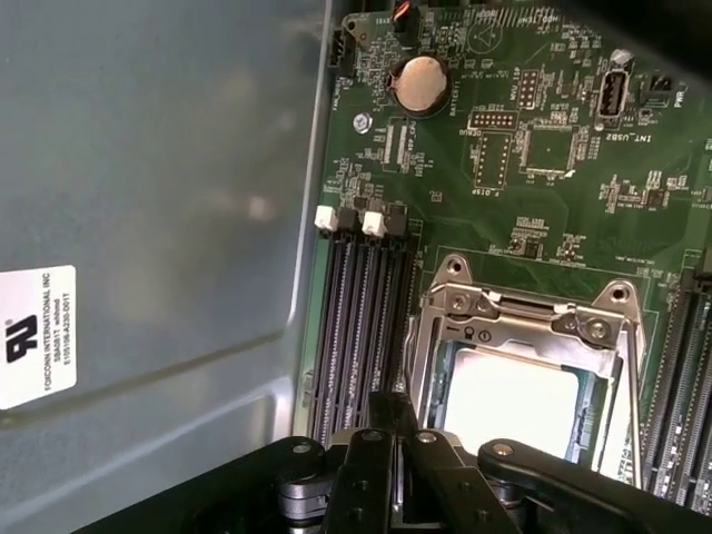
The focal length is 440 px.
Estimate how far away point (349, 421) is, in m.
0.186
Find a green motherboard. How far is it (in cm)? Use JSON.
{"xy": [562, 197], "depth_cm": 15.0}
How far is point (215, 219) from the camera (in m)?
0.140
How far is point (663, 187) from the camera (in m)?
0.138
